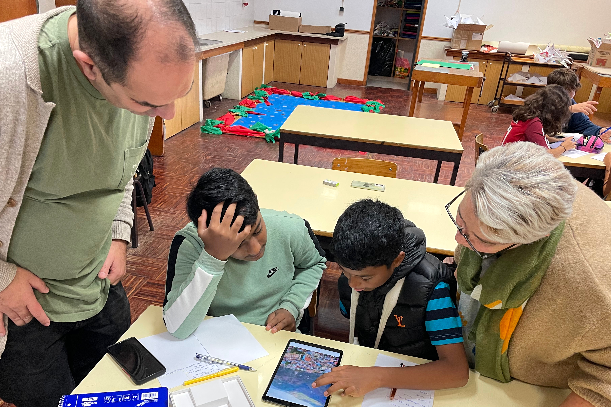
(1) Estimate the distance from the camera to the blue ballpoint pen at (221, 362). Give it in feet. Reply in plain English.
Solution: 4 ft or so.
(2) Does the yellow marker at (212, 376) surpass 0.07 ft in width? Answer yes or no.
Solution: No
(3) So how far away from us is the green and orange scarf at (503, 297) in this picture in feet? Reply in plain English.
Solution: It's 4 ft away.
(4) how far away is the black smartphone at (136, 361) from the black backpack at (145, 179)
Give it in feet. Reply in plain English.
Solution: I get 5 ft.
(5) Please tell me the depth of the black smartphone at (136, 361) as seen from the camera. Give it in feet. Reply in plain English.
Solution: Depth: 4 ft.
